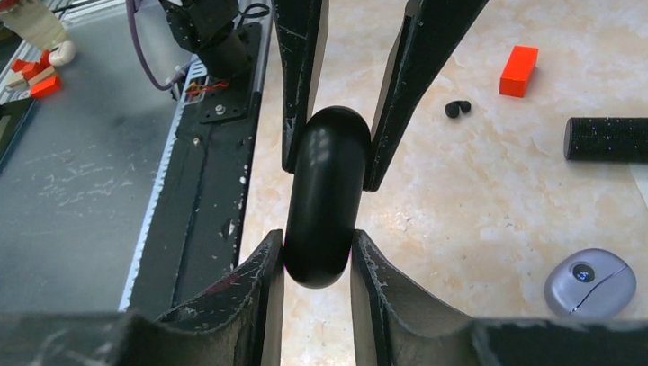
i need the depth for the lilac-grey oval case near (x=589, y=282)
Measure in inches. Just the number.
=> 10.8
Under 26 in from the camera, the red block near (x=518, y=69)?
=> yes
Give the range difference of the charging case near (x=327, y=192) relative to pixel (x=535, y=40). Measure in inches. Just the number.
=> -12.6
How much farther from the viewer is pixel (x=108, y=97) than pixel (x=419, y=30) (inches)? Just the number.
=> 20.7
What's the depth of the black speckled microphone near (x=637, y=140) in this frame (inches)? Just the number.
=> 12.4
